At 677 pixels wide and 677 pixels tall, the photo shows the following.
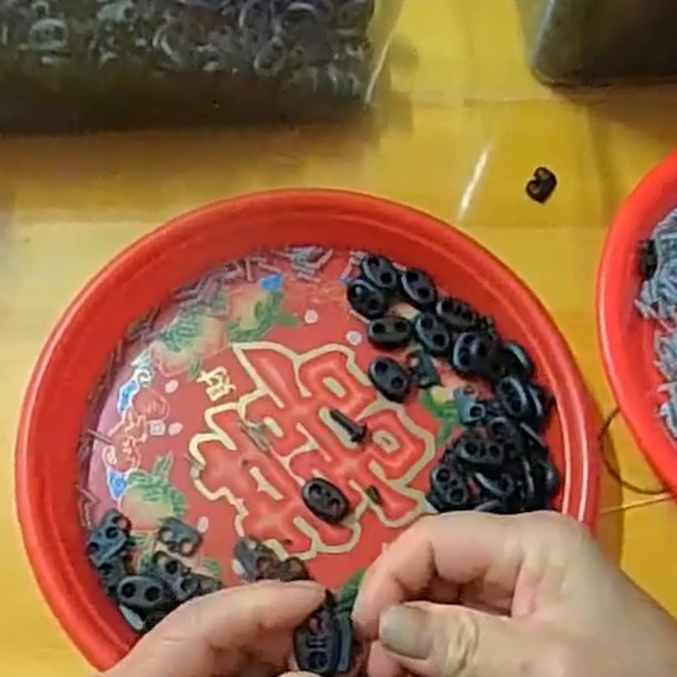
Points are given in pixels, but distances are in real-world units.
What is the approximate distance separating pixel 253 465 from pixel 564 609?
0.16 m

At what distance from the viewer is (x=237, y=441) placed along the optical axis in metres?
0.36

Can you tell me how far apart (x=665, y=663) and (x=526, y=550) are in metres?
0.05

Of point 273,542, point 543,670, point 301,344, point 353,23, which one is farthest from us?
point 353,23

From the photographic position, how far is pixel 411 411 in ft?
1.22

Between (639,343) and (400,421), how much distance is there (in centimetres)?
12.0

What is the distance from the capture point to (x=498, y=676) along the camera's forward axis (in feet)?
0.75

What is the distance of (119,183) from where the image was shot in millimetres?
489

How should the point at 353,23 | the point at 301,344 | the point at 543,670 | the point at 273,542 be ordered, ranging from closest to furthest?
the point at 543,670 → the point at 273,542 → the point at 301,344 → the point at 353,23

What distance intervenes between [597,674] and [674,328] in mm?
214

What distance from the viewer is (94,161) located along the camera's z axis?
48.0 centimetres

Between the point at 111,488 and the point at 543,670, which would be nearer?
the point at 543,670

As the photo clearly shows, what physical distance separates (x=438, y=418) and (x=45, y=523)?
0.575 feet

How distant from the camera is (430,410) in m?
0.37

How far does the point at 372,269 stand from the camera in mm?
391

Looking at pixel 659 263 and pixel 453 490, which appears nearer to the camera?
pixel 453 490

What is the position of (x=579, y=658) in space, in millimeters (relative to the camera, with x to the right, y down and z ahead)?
(68, 90, 224)

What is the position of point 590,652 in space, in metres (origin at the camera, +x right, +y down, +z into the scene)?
(0.072, 0.089, 0.225)

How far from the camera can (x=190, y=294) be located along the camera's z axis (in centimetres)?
39.1

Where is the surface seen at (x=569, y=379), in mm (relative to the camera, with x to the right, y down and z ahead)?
(101, 18, 355)

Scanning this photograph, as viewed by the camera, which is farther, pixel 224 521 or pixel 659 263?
pixel 659 263

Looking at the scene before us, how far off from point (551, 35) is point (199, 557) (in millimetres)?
299

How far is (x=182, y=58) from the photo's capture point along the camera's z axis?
1.242ft
